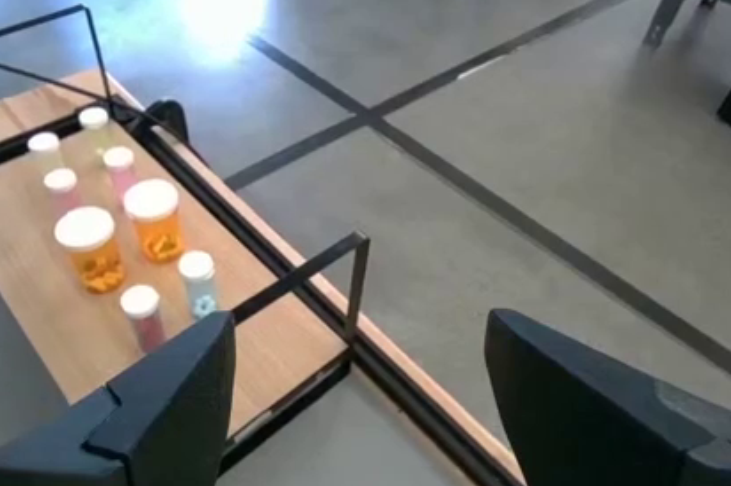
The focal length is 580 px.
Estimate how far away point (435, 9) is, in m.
2.82
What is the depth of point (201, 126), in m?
2.13
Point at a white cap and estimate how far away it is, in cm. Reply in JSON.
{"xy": [151, 199], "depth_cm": 48.4}
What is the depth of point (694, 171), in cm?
200.8
